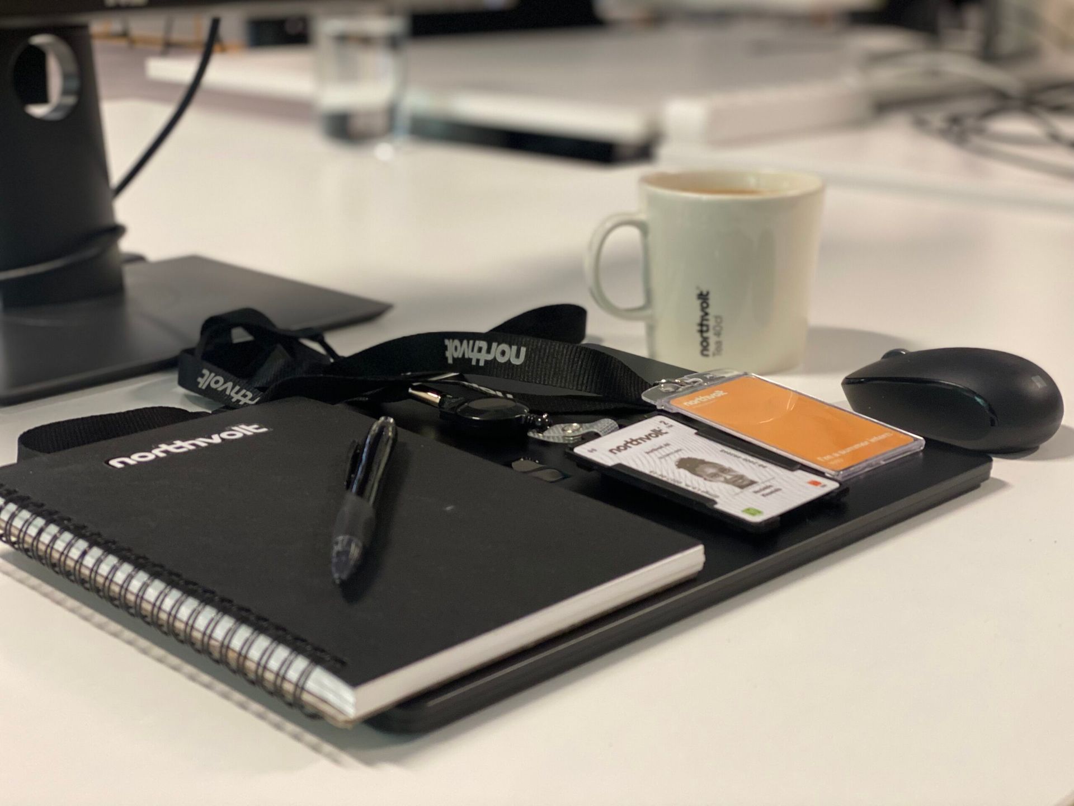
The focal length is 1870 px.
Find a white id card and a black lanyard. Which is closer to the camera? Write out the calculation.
White id card: pixel (703, 473), depth ≈ 71.5 cm
Black lanyard: pixel (411, 363), depth ≈ 82.0 cm
Depths: 71.5 < 82.0
Closer: white id card
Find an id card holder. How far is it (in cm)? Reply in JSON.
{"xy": [784, 421], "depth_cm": 75.9}
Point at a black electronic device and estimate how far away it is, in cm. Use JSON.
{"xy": [961, 397], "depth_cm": 77.3}
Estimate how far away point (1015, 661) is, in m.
0.647
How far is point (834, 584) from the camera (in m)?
0.686
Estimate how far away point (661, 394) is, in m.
0.781
